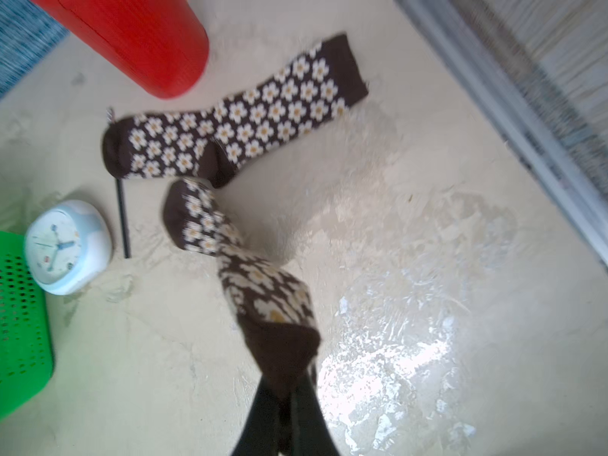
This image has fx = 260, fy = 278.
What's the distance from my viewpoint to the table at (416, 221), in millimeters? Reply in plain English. Along the camera's viewing axis, the table at (416, 221) is 269 mm out.
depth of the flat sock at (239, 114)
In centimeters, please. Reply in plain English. From where the picture was taken, the flat sock at (239, 114) is about 29.8 cm away.
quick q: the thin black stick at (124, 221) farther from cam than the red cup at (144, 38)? yes
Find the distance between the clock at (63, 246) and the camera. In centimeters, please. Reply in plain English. From the viewpoint of this photo, the clock at (63, 246) is 29.0 cm away.
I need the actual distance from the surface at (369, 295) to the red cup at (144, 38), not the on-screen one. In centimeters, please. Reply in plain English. The estimated distance from the red cup at (144, 38) to the surface at (369, 295) is 32.8 cm.
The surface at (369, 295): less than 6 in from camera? no
